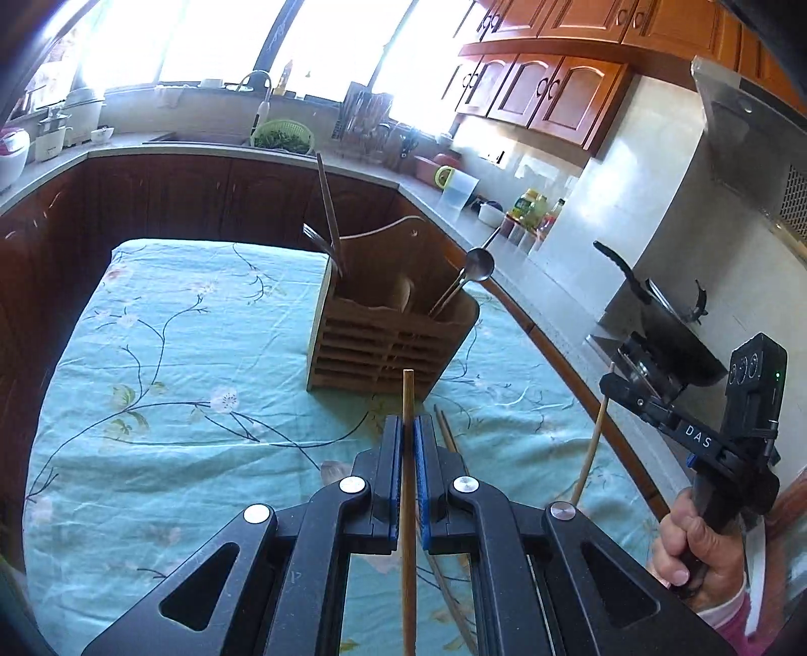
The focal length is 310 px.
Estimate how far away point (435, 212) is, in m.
1.02
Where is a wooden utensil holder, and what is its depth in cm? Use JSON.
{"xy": [362, 344], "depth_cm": 29.4}
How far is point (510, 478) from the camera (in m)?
0.33
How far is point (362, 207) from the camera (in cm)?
125.6
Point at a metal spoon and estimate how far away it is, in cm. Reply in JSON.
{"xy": [480, 265], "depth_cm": 31.7}
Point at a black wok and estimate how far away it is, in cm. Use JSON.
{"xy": [676, 349], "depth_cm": 52.0}
